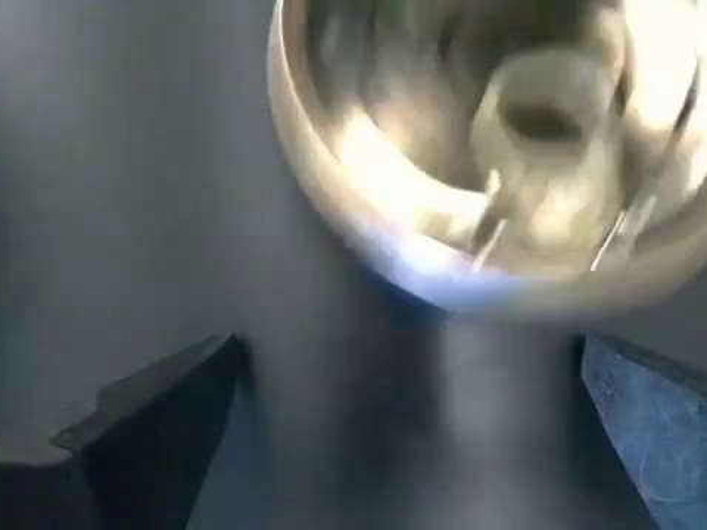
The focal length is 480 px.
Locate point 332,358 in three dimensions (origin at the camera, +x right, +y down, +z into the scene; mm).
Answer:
(-5, 22, 113)

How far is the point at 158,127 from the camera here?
124mm

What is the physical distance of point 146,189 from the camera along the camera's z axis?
0.12 meters

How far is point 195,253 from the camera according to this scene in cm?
11.8

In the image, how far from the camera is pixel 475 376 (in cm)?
11.1

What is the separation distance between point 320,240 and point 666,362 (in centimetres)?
7.8

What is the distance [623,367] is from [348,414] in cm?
6.0

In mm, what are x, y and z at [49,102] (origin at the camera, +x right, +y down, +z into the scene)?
(-79, -42, 126)

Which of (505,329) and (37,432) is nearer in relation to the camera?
(37,432)

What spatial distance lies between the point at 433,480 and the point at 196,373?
0.196 feet

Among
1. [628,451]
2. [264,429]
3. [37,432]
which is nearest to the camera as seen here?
[37,432]

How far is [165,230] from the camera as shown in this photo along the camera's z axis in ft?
0.39

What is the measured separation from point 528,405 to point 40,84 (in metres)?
0.15

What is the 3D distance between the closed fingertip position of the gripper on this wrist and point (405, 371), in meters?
0.006

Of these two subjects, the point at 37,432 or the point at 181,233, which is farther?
the point at 181,233

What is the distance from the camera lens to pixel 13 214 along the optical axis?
0.12m

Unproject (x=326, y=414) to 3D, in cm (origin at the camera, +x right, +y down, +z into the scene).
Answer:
(-0.6, 3.5, 11.1)

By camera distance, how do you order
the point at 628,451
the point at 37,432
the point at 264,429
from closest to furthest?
the point at 37,432, the point at 628,451, the point at 264,429

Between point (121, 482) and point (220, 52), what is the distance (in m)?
0.10

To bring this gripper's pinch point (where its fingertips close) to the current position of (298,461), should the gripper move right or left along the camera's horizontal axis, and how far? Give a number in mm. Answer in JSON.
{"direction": "left", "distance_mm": 27}

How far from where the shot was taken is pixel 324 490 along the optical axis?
0.11 m

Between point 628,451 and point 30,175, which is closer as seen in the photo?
point 628,451

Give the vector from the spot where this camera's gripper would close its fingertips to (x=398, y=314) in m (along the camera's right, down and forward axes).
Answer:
(-0.003, -0.008, 0.005)

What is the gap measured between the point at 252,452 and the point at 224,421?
0.02m

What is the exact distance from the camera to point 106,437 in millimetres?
63

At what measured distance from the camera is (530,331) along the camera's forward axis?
0.368ft

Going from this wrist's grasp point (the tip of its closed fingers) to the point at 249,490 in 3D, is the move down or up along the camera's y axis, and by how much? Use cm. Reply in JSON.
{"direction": "down", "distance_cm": 3.2}
